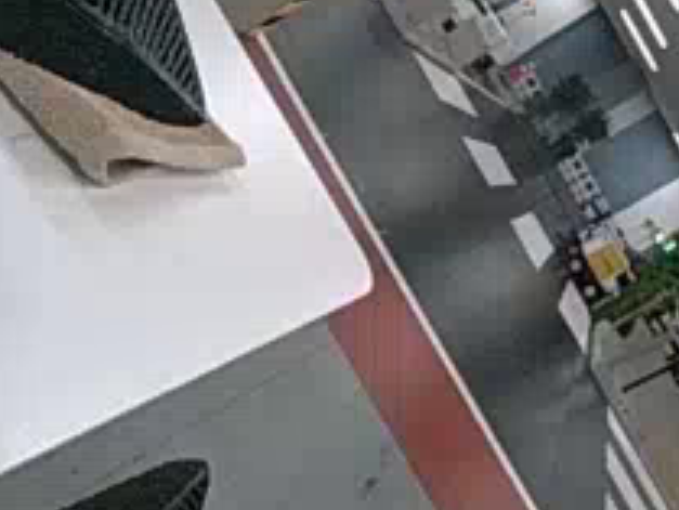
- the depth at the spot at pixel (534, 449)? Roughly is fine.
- 3.6 m
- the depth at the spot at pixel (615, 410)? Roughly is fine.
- 6.2 m
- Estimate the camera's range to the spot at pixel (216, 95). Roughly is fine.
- 0.6 m
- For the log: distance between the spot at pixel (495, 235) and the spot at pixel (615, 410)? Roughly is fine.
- 2.1 m
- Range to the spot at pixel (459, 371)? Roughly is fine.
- 3.3 m
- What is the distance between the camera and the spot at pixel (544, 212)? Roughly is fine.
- 9.4 m
